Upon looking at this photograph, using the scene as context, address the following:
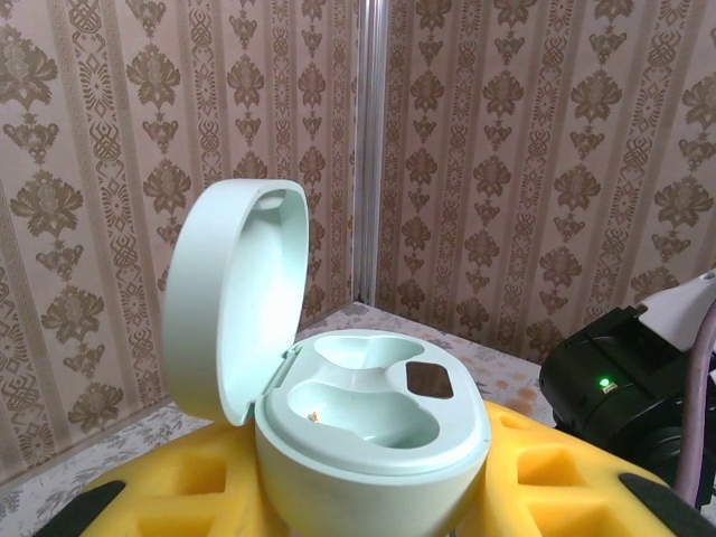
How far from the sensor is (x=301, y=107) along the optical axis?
0.74m

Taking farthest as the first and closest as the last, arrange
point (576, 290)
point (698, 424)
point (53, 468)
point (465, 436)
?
point (576, 290) → point (53, 468) → point (698, 424) → point (465, 436)

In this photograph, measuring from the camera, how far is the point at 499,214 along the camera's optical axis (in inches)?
30.40

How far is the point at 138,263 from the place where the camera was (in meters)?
0.57

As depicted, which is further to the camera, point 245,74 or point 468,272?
point 468,272

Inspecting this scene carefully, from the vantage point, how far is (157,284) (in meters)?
0.60

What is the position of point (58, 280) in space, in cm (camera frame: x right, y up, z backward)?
(-35.3, -1.3, -50.2)

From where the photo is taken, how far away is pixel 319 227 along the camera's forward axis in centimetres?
85.1

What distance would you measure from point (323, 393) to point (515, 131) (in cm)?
73.6

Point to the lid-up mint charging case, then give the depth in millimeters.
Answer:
(375,431), 73 millimeters

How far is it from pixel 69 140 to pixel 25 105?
49 mm

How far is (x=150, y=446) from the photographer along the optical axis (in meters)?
0.54

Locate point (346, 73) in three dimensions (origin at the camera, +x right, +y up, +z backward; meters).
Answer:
(-0.029, 0.364, -0.808)

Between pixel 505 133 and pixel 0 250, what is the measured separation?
70.9 centimetres

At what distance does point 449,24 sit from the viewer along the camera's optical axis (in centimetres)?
73.6

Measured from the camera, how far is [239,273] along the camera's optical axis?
0.08 metres

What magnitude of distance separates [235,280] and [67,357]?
0.57 m

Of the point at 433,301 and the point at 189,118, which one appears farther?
the point at 433,301
